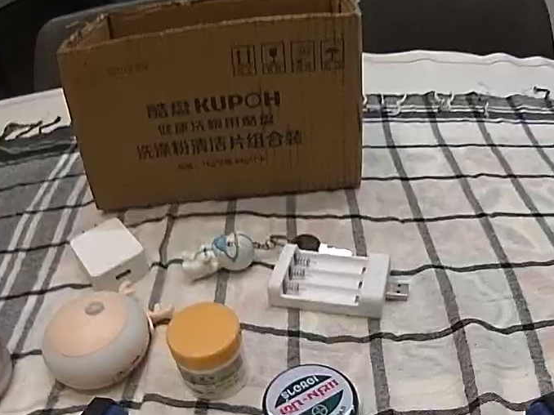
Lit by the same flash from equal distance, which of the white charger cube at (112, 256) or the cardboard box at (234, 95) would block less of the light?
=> The white charger cube.
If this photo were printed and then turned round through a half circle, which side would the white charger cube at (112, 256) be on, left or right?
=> Right.
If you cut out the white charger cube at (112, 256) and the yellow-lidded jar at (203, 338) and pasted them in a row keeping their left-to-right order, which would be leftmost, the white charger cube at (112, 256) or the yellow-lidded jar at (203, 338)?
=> The white charger cube.
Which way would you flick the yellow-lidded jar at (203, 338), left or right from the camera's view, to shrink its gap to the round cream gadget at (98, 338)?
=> Left.
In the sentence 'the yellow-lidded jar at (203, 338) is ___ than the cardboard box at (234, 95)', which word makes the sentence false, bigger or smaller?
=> Bigger.
